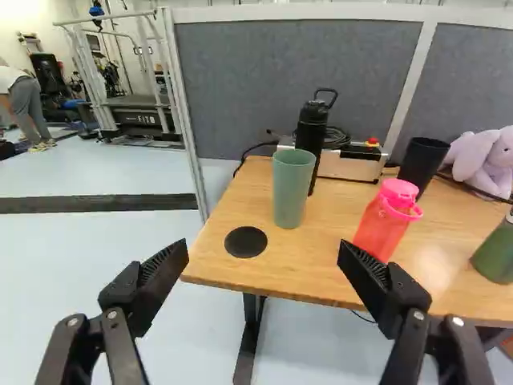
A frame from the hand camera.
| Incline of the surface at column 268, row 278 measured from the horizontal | 0° |
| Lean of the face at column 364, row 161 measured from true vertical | 4° |
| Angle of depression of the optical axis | 32° |
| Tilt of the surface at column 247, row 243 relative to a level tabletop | 0° |
